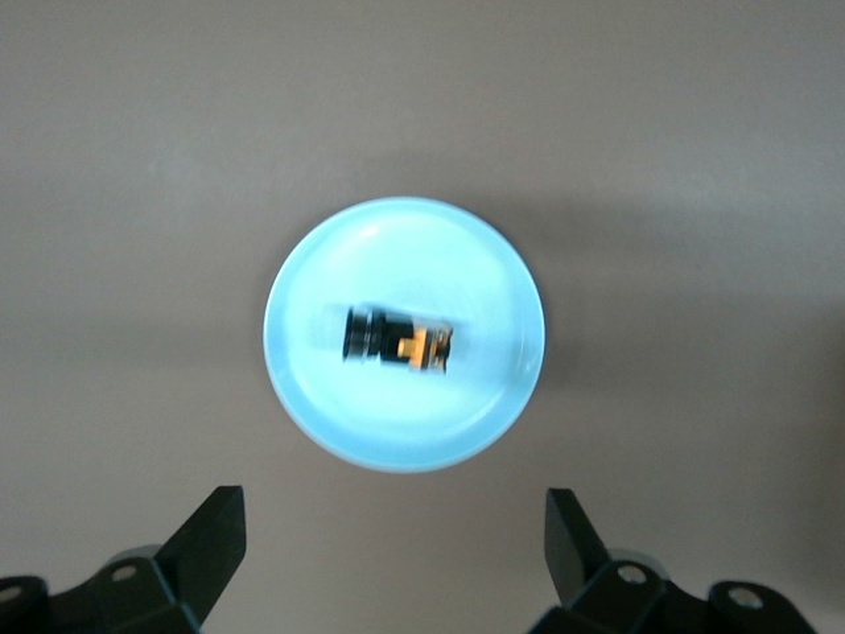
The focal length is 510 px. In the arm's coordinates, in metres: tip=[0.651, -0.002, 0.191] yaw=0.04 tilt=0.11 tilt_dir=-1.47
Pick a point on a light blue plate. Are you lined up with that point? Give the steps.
Light blue plate: pixel (412, 256)
Where the gripper would land: (410, 357)
Gap right in the picture ≈ 0.004 m
Gap up in the picture ≈ 0.071 m
Picture right, in the arm's axes = (cos(yaw), sin(yaw)) = (cos(0.04), sin(0.04)) = (0.999, 0.040)
Picture up, in the arm's axes = (-sin(yaw), cos(yaw)) = (-0.040, 0.999)
Move = gap right * picture right + gap up * picture up = 0.004 * (0.999, 0.040) + 0.071 * (-0.040, 0.999) = (0.001, 0.071) m
Target = tip + move = (0.651, -0.002) + (0.001, 0.071) = (0.652, 0.069) m
Distance to move = sqrt(0.001^2 + 0.071^2) = 0.071 m
Lined up (within 0.02 m)? 0.071 >= 0.02, so no
